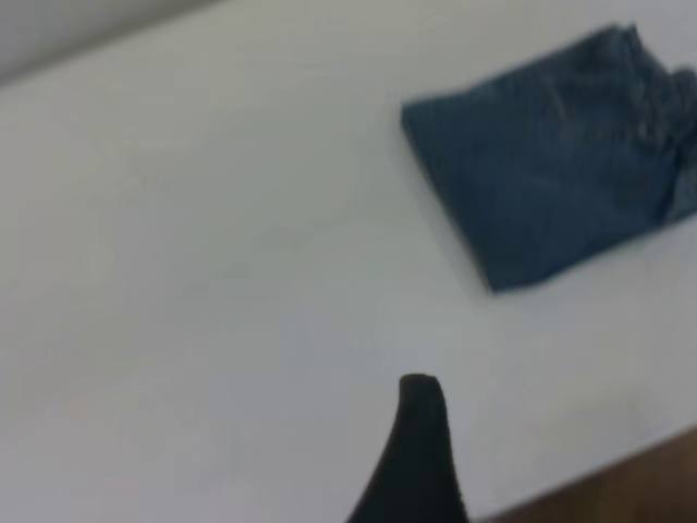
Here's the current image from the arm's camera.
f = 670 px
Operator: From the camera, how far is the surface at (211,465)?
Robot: 55 centimeters
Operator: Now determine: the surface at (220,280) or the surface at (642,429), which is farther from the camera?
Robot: The surface at (220,280)
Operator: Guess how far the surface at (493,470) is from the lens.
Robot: 53 centimeters
